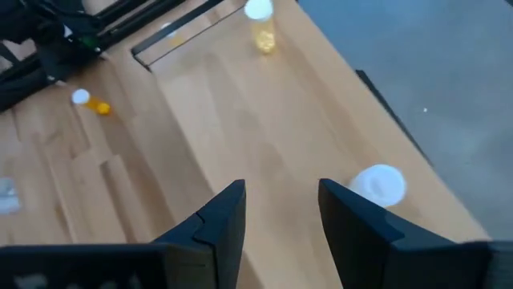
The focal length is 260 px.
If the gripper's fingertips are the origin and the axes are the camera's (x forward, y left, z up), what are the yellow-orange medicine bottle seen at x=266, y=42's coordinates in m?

(0.185, 0.005, 0.134)

